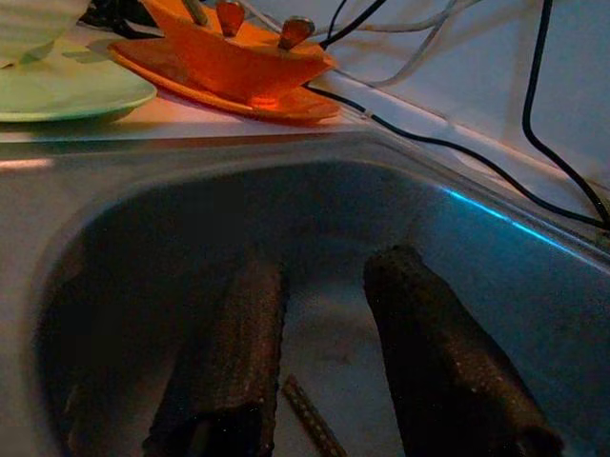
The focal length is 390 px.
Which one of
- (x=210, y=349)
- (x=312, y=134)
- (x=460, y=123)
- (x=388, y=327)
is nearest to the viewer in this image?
(x=210, y=349)

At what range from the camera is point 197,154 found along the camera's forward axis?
23.0 centimetres

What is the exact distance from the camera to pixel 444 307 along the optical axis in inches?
2.84

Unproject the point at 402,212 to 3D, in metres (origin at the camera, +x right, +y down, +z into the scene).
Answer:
(0.091, -0.010, 0.360)

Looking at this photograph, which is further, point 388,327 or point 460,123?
point 460,123

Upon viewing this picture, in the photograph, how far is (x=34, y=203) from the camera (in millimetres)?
140

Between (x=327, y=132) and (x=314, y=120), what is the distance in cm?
3.2

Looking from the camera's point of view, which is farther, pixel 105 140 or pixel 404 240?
pixel 404 240

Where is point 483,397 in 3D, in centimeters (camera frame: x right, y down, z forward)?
(2.7, 2.6, 5.8)

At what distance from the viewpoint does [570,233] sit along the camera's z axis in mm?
329

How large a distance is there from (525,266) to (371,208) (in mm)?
142

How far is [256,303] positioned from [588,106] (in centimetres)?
40.7

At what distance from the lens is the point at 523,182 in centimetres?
39.3

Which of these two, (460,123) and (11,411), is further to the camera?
(460,123)

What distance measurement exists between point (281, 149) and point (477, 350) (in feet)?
0.806

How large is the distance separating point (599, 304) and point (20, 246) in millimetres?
381

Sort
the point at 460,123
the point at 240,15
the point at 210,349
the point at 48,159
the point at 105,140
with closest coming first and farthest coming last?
the point at 210,349
the point at 48,159
the point at 105,140
the point at 240,15
the point at 460,123

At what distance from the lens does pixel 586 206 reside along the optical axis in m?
0.368

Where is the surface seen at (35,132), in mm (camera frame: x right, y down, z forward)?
(-128, -43, 180)

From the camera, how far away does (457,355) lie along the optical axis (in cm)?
6.3

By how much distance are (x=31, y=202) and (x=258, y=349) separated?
123mm

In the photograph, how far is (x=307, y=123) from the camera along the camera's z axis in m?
0.373

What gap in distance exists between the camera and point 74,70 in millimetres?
262
